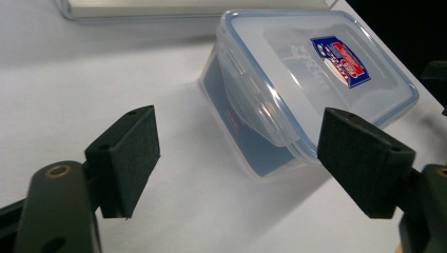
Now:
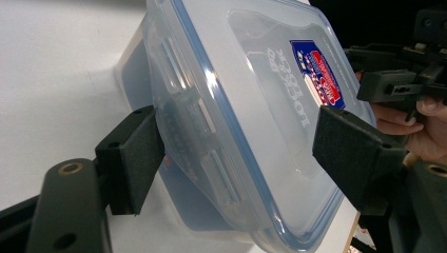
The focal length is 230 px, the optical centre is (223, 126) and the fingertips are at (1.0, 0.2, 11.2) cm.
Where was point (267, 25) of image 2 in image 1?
[290, 32]
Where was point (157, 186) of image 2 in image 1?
[227, 142]
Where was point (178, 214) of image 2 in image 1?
[249, 165]
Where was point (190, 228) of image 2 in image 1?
[259, 175]
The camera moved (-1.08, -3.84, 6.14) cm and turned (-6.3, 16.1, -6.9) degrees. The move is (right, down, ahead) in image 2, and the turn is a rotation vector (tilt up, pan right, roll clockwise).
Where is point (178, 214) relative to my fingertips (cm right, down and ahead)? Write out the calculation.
Match in image 1: (249, 165)
Lens distortion: small
Corrected for the turn = (249, 165) rotated by (6.3, -16.1, 6.9) degrees = (181, 138)
Parallax in y = 138 - 214 = -76 px
Pixels from centre = 138 - 126 = 12 px
Depth = (focal length · move down - pixels from centre · move ahead) / parallax = (230 · (-3.84) - 12 · 6.14) / (-76) = (-883.2 - 73.68) / (-76) = -956.88 / (-76) = 12.6 cm
Right of the camera = (x - centre x) · depth / focal length = (178 - 223) · 12.6 / 230 = -2.5 cm
Down from the camera = (y - centre y) · depth / focal length = (214 - 126) · 12.6 / 230 = 4.8 cm
Offset = (right, down, depth) - fingertips = (-2.5, 4.8, 12.6) - (1.0, 0.2, 11.2) = (-3.5, 4.6, 1.4) cm
Between the fingers? no
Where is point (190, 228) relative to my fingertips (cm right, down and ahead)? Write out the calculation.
Match in image 1: (259, 175)
Lens distortion: small
Corrected for the turn = (259, 175) rotated by (6.3, -16.1, 6.9) degrees = (189, 149)
Parallax in y = 149 - 228 = -79 px
Pixels from centre = 149 - 126 = 23 px
Depth = (focal length · move down - pixels from centre · move ahead) / parallax = (230 · (-3.84) - 23 · 6.14) / (-79) = (-883.2 - 141.22) / (-79) = -1024.42 / (-79) = 13.0 cm
Right of the camera = (x - centre x) · depth / focal length = (190 - 223) · 13.0 / 230 = -1.9 cm
Down from the camera = (y - centre y) · depth / focal length = (228 - 126) · 13.0 / 230 = 5.8 cm
Offset = (right, down, depth) - fingertips = (-1.9, 5.8, 13.0) - (1.0, 0.2, 11.2) = (-2.9, 5.6, 1.8) cm
Between the fingers? no
